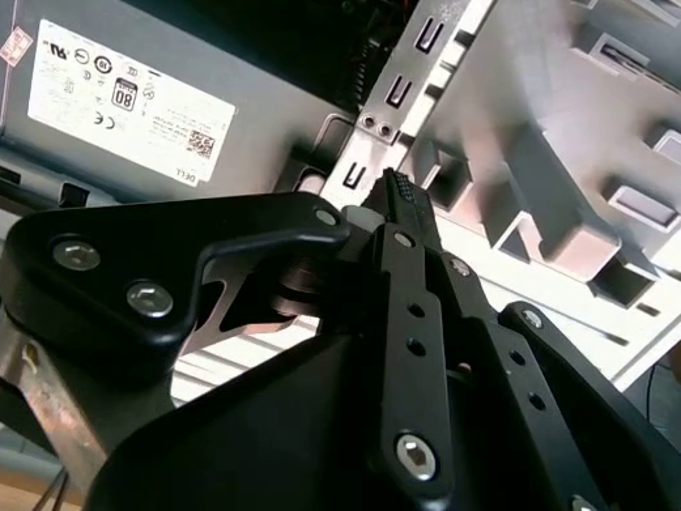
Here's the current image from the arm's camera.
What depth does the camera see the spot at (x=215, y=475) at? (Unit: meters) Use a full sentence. The depth of the spot at (x=215, y=475) is 0.062 meters.
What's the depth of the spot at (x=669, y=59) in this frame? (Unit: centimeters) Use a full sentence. The range from the camera to the spot at (x=669, y=59) is 32.0 centimeters.
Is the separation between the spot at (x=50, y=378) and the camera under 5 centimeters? no
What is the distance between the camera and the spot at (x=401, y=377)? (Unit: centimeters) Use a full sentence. The spot at (x=401, y=377) has a depth from the camera of 7.9 centimeters.
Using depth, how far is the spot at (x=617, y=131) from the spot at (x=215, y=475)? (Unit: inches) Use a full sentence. The segment joining the spot at (x=617, y=131) and the spot at (x=215, y=475) has a length of 14.7 inches.
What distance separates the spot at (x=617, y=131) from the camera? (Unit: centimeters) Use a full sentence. The z-distance from the camera to the spot at (x=617, y=131) is 34.9 centimeters.
